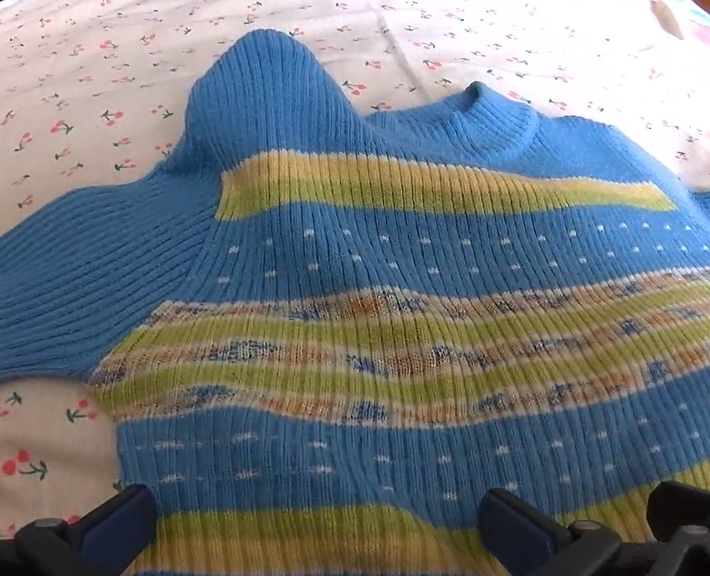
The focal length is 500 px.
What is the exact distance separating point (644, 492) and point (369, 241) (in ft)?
0.503

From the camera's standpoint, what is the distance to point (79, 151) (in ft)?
0.879

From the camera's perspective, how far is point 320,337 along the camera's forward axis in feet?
0.635

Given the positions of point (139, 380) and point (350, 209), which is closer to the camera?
point (139, 380)

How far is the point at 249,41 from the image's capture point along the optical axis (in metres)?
0.208

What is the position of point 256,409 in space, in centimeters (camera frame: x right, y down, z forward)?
(-3.3, 4.1, 16.2)

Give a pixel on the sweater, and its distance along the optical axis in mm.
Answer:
(448,339), 198 mm

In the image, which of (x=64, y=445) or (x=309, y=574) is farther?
(x=64, y=445)

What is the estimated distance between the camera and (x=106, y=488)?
145 mm

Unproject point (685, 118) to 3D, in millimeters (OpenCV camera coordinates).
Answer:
(309, -174, 374)

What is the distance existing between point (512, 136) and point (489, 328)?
13.3cm

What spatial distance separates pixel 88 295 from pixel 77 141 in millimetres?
146

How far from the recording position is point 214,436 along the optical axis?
0.504 ft

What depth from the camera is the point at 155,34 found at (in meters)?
0.390

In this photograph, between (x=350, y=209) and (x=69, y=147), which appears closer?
(x=350, y=209)

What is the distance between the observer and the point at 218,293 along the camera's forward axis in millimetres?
202

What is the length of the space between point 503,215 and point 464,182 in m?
0.024

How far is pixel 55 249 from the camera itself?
7.93 inches
